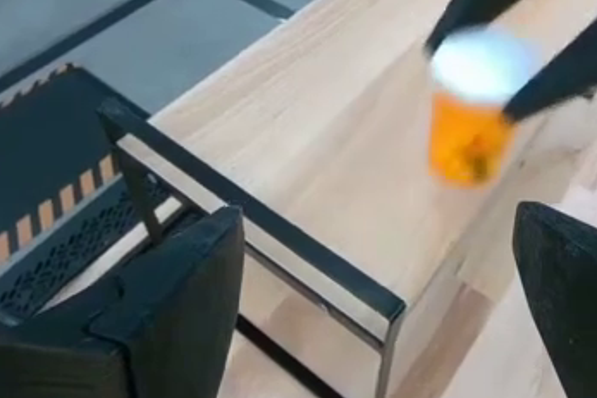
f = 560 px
Q: Fingertips to the orange bottle at pixel 470,114, what's the distance, in millimeters? A rough figure will do. Tell me briefly.
A: About 146 millimeters from the orange bottle at pixel 470,114.
